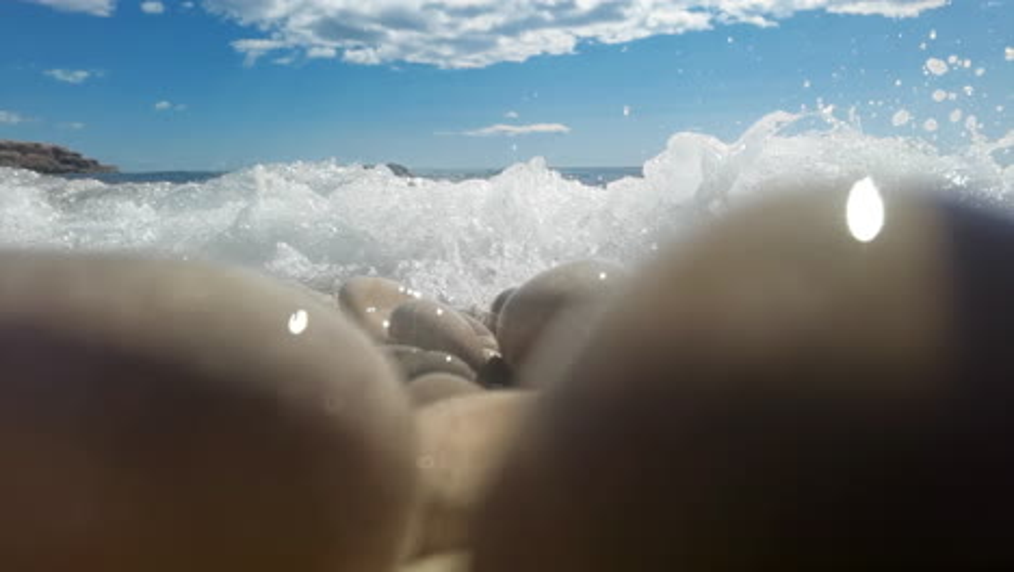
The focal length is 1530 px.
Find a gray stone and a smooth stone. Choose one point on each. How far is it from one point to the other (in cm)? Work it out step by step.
Gray stone: at (553, 304), depth: about 62.2 cm
Smooth stone: at (462, 462), depth: about 44.3 cm
Gap in the image plane: about 5.4 cm
Depth gap = 62.2 - 44.3 = 17.9 cm
Straight-line distance = sqrt(gap in the image plane^2 + depth gap^2) = sqrt(5.4^2 + 17.9^2) = 18.7 cm
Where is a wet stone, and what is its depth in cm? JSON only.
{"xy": [438, 330], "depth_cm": 68.5}
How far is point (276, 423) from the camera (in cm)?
39.1
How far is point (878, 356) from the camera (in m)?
0.361
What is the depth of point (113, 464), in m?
0.385
